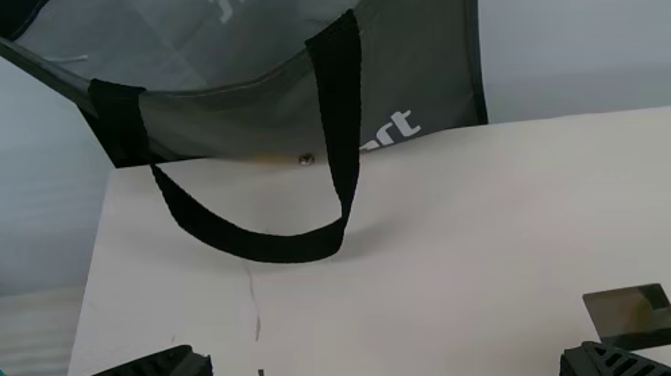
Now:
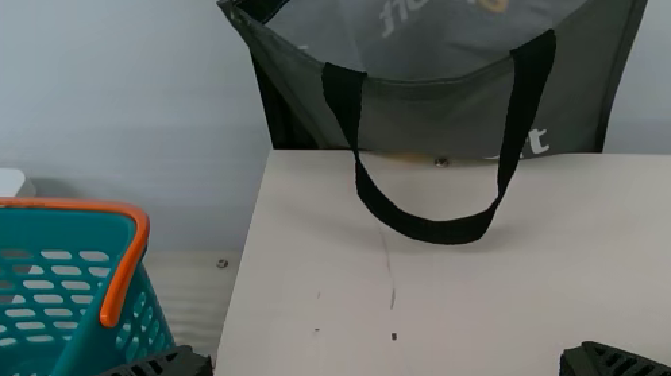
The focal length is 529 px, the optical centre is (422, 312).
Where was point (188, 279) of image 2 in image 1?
[54, 322]
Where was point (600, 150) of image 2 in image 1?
[484, 120]
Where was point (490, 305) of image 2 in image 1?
[367, 319]
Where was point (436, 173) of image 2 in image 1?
[299, 173]
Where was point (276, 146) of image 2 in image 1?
[117, 164]
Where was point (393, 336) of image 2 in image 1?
[260, 372]
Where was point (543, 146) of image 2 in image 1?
[413, 127]
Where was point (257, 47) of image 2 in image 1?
[23, 62]
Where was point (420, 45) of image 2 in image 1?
[269, 25]
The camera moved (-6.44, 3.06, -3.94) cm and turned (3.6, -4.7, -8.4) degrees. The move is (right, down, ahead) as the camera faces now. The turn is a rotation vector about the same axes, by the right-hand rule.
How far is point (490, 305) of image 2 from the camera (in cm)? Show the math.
Same point in image 1: (367, 319)
Lens distortion: small
With the camera's turn undone = (367, 319) rotated by (-3.6, 4.7, 8.4) degrees = (408, 347)
Shift in x = 408 - 490 = -82 px
Pixels from centre = 408 - 422 = -14 px
Depth = (focal length * move right - pixels from centre * move ahead) / shift = (529 * (-6.44) - (-14) * (-3.94)) / (-82) = (-3406.76 - 55.16) / (-82) = -3461.92 / (-82) = 42.2 cm
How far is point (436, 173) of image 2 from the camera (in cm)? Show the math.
Same point in image 1: (299, 173)
Lens distortion: small
With the camera's turn undone = (299, 173) rotated by (-3.6, 4.7, 8.4) degrees = (364, 197)
Shift in x = 364 - 436 = -72 px
Pixels from centre = 364 - 422 = -58 px
Depth = (focal length * move right - pixels from centre * move ahead) / shift = (529 * (-6.44) - (-58) * (-3.94)) / (-72) = (-3406.76 - 228.52) / (-72) = -3635.28 / (-72) = 50.5 cm
